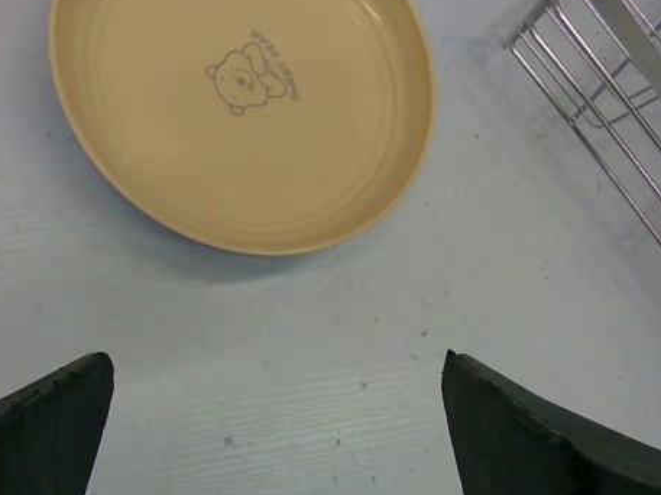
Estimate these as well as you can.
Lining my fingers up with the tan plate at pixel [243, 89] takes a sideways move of 22 mm left.
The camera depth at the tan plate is 299 mm.
